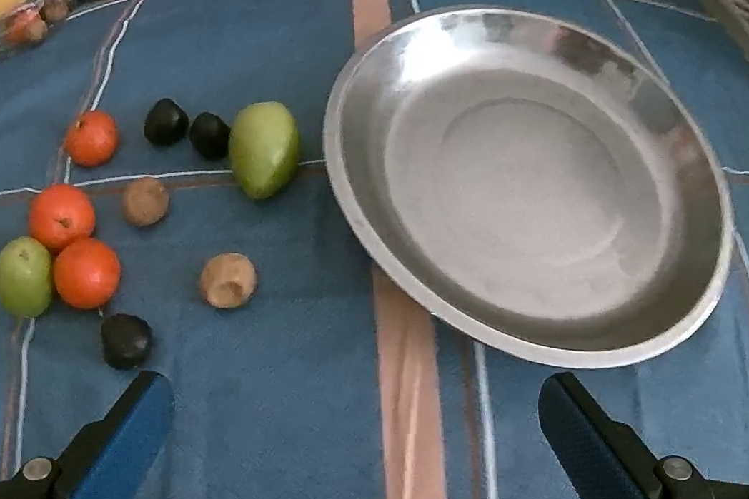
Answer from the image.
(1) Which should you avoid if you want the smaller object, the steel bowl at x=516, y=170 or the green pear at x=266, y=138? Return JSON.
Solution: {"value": "the steel bowl"}
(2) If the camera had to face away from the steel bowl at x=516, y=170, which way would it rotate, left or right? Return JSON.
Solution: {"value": "left"}
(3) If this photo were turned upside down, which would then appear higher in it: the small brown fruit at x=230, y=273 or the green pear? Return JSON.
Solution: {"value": "the small brown fruit"}
